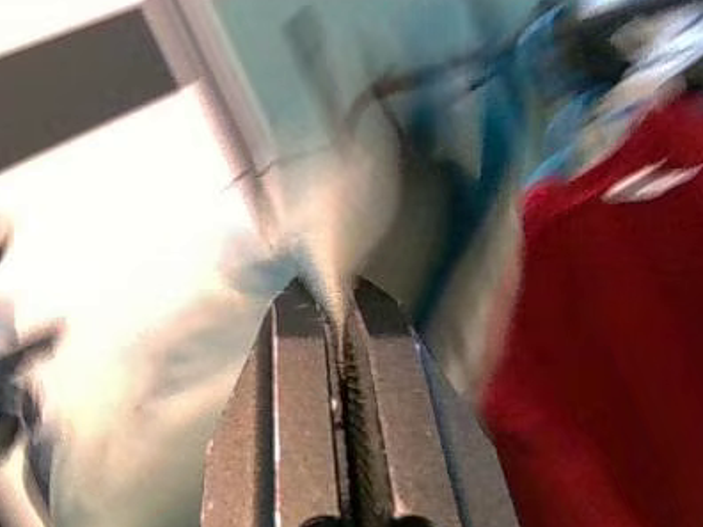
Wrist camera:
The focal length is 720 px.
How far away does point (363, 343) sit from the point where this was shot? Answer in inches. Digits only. 3.5
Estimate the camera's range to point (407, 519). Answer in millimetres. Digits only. 71
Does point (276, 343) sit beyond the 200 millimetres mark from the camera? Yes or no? no
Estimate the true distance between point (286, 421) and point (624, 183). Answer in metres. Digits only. 0.512
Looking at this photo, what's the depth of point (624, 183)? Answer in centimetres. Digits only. 54.2
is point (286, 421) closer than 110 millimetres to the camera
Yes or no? yes
